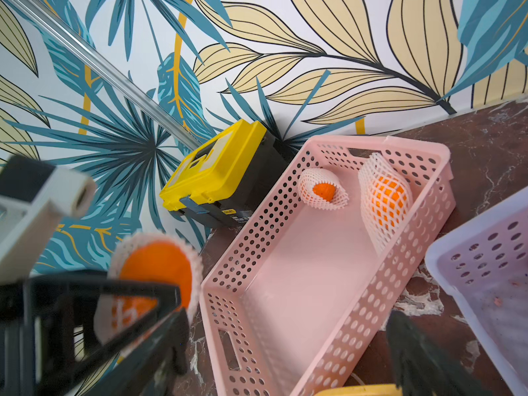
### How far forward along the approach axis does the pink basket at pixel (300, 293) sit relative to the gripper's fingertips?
7.3 inches.

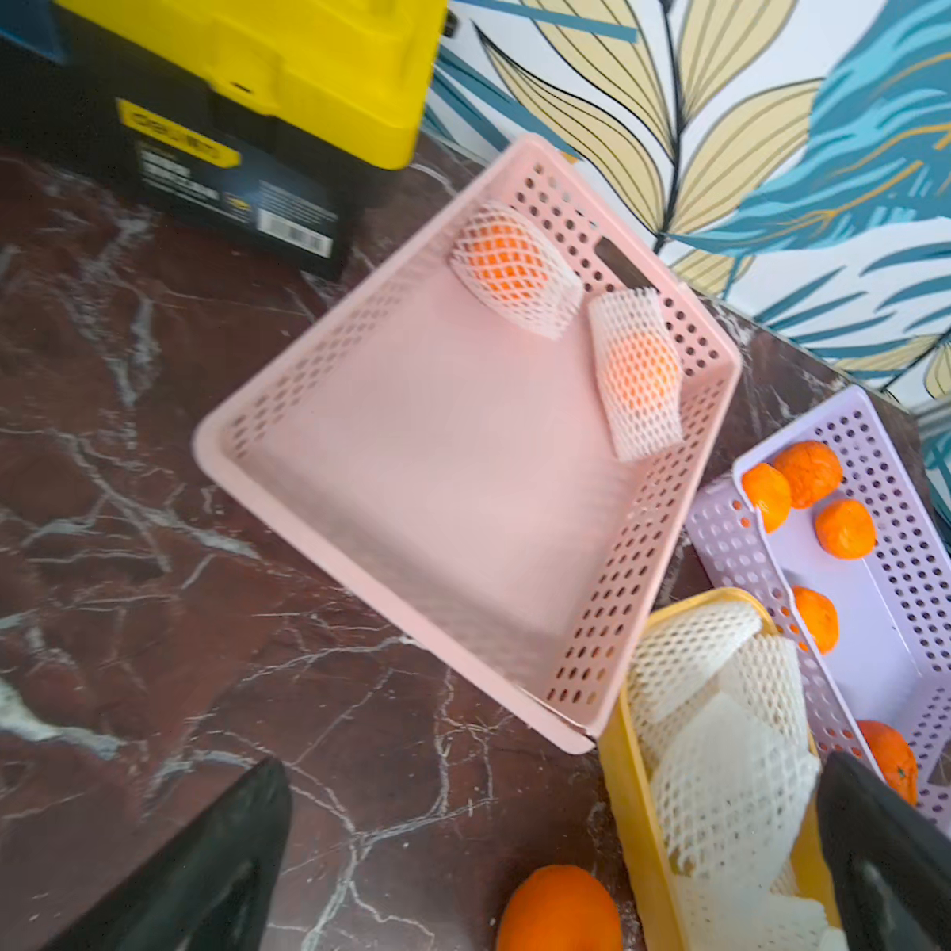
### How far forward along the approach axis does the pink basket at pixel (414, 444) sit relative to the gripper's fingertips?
11.3 inches.

